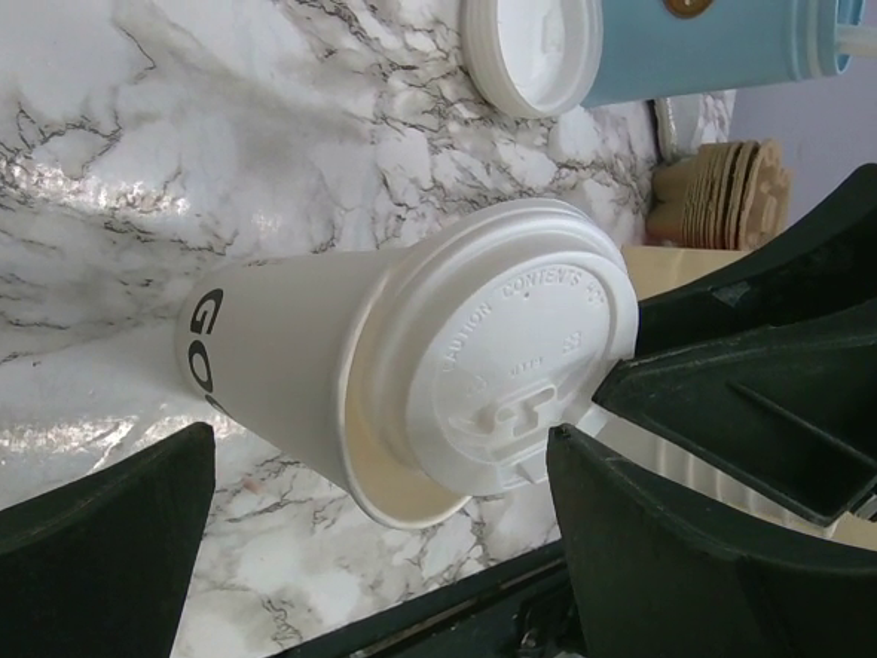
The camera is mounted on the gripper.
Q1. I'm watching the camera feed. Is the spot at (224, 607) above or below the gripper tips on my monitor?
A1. below

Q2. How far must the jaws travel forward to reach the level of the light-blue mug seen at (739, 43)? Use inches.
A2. 10.7in

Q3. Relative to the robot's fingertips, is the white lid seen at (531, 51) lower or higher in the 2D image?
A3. higher

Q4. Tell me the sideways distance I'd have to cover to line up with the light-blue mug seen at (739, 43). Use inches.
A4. 7.8in to the right

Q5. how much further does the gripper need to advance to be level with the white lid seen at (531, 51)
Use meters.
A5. 0.266m

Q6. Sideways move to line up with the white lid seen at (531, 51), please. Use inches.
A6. 3.1in to the right

